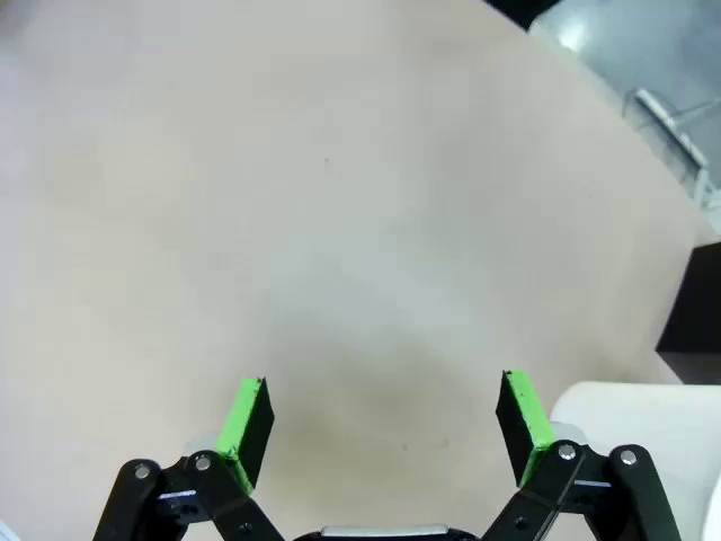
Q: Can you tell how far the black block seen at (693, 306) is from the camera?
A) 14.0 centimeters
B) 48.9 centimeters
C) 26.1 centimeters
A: C
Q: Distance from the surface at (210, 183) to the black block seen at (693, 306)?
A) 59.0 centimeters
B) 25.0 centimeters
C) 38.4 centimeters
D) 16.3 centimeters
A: C
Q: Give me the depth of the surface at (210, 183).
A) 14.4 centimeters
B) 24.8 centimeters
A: B
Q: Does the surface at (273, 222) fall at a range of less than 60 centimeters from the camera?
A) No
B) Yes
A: B
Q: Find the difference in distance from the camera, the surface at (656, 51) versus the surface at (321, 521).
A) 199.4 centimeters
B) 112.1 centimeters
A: B
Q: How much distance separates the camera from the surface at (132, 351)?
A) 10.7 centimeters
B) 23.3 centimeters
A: B
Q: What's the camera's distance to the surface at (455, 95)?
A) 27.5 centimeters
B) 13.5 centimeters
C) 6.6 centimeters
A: A
